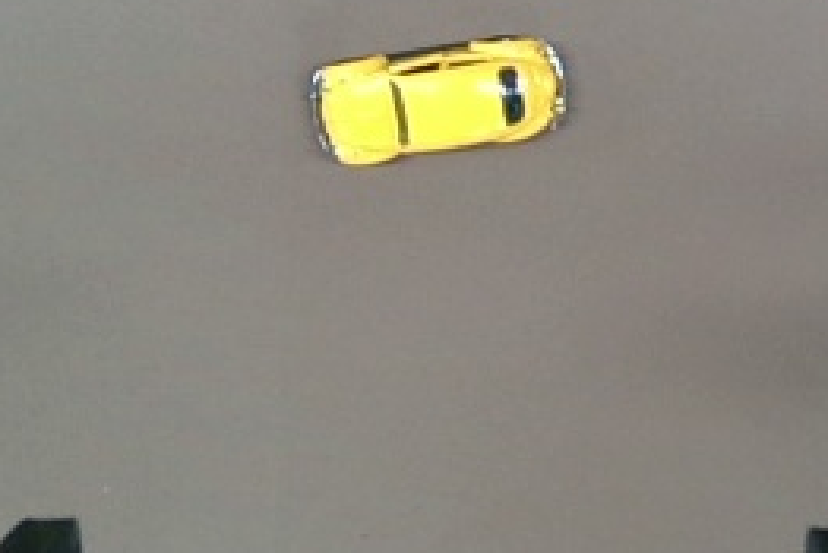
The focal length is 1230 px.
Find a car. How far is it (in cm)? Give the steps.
Position in the image: (437, 99)
Opposite edges: (316, 120), (563, 80)
Apparent size = √((563 - 316)² + (120 - 80)²) = 250 px
Real size ≈ 11.2 cm
Depth = focal length · real size / apparent size = 1230 · 11.2 / 250 = 55.1 cm
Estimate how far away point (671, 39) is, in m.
0.566
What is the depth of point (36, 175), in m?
0.571
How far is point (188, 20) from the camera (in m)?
0.561
